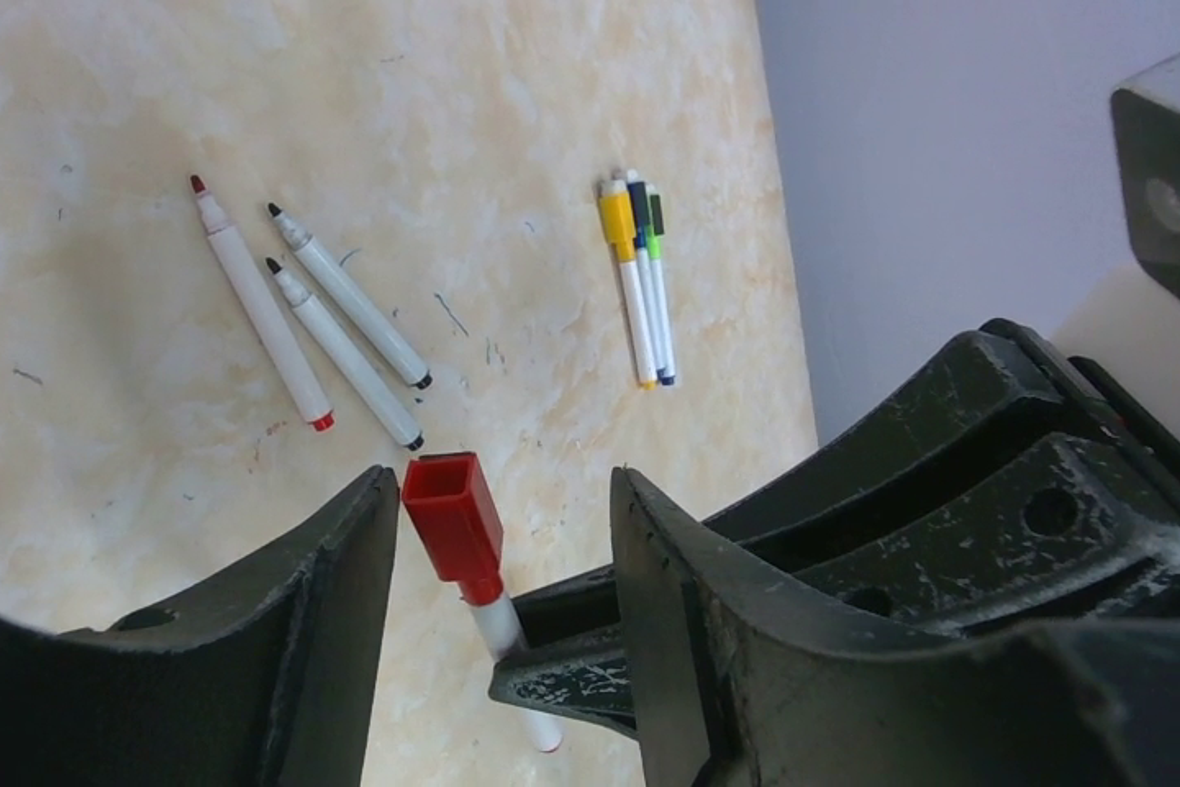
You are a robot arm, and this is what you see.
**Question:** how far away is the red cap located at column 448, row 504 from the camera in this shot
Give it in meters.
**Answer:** around 0.126 m

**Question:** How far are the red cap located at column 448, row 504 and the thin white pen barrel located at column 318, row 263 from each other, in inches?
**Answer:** around 5.4 in

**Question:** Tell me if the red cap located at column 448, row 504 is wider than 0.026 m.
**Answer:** nope

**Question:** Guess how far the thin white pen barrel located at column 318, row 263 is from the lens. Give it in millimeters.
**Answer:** around 237 mm

